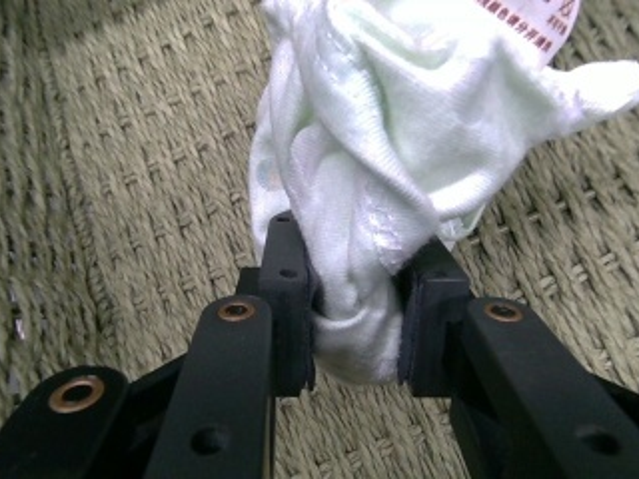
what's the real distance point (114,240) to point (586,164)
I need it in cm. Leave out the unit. 17.3
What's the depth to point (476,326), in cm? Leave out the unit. 7.2
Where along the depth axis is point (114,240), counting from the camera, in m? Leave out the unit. 0.170
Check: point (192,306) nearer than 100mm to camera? nope
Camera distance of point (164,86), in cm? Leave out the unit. 17.9
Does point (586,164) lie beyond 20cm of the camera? nope
